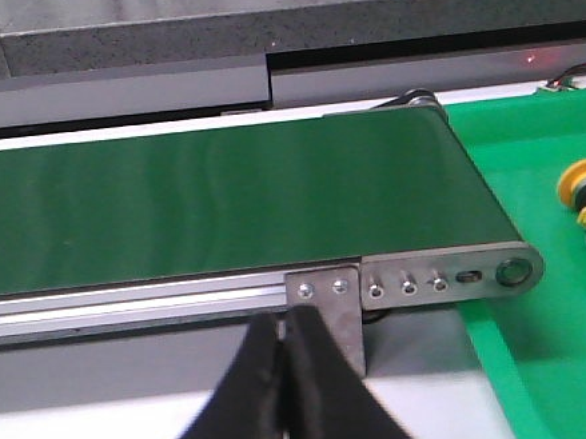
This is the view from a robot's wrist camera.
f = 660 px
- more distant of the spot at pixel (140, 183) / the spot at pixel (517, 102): the spot at pixel (517, 102)
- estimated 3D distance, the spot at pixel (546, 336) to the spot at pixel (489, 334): 0.051 m
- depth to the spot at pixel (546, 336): 0.339 m
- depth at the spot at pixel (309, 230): 0.316 m
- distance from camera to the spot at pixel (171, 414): 0.323 m
